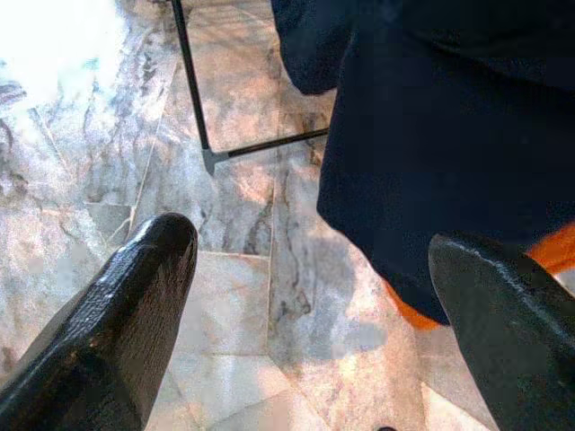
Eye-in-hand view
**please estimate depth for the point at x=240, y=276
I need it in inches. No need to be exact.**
The point at x=240, y=276 sits about 29 inches away.

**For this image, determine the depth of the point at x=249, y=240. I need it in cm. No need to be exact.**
It's about 79 centimetres away.

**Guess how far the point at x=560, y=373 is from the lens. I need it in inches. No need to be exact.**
Looks like 2 inches.

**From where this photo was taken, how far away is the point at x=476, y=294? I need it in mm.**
Close to 79 millimetres.

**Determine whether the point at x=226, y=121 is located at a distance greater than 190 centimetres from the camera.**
No.

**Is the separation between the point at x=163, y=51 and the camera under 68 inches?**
Yes.

